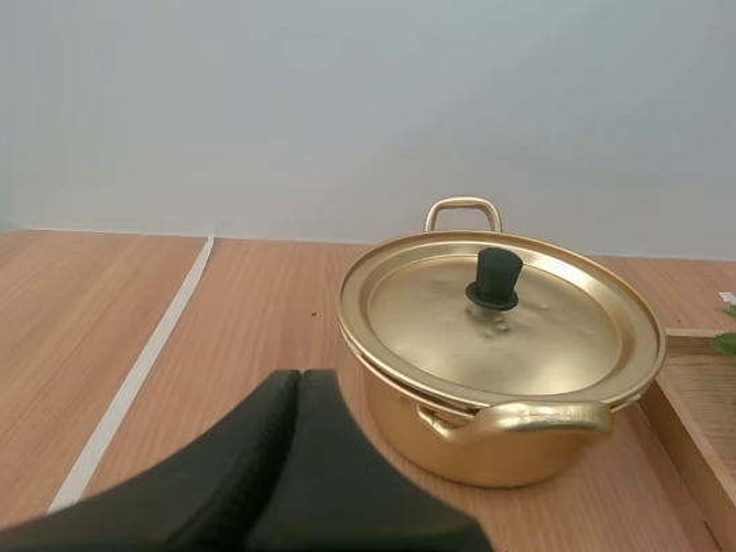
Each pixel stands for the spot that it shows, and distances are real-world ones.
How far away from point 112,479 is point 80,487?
14mm

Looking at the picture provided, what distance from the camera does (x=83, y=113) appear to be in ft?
1.46

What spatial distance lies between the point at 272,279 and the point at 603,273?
0.831 ft

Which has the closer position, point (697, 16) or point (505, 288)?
point (505, 288)

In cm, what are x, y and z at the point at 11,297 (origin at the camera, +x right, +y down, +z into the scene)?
(-27.3, 1.6, 40.0)

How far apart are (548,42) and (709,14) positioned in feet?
0.39

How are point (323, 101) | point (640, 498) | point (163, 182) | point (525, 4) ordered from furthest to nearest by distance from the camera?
point (163, 182), point (323, 101), point (525, 4), point (640, 498)

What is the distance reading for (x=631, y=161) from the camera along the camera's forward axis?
1.496 feet

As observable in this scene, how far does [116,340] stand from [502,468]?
0.869ft

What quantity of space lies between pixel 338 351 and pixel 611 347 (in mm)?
175

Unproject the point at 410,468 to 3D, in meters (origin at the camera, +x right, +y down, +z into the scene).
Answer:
(0.022, 0.102, 0.280)

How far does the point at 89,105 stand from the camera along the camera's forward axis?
0.44 m

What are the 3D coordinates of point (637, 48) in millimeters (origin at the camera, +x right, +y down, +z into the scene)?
(208, -176, 408)

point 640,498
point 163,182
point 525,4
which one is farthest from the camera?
point 163,182

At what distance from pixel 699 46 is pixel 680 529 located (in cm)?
35.2

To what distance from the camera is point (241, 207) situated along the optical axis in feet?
1.60

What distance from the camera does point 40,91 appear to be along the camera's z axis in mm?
434

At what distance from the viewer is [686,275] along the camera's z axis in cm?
47.6

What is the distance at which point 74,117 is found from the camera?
445mm

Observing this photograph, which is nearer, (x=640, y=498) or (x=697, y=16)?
(x=640, y=498)

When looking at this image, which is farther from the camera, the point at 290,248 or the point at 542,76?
the point at 290,248

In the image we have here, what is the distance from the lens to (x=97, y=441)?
0.932 feet

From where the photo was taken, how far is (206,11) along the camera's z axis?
1.314 feet
